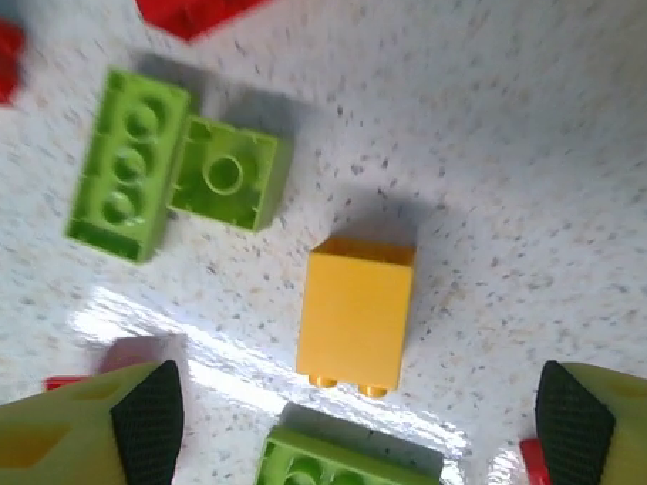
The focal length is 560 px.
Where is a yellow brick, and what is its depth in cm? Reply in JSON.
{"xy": [356, 310], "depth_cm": 16.6}
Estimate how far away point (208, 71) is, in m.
0.201
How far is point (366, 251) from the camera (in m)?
0.180
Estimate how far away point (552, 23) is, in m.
0.184
